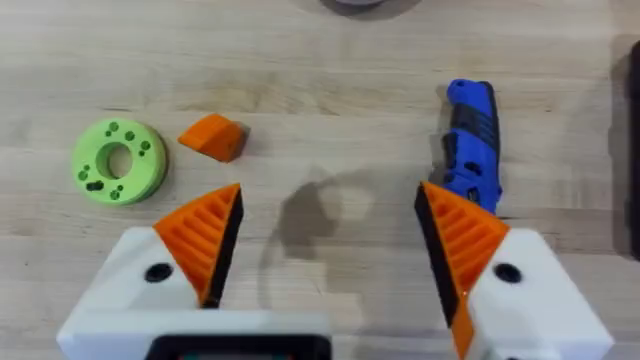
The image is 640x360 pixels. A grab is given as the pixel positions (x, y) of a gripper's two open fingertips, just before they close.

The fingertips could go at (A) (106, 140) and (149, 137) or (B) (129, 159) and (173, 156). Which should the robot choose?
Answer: B

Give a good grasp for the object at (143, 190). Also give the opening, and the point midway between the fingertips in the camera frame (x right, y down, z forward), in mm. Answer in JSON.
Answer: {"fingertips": [[124, 161], [136, 112]], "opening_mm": 53, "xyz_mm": [-203, -39, 383]}

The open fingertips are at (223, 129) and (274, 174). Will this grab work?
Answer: No

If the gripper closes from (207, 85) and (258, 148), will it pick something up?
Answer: No

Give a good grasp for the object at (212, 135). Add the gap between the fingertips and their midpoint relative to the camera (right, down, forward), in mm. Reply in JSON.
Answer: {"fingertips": [[186, 174], [229, 98]], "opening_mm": 79, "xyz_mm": [-105, -35, 330]}

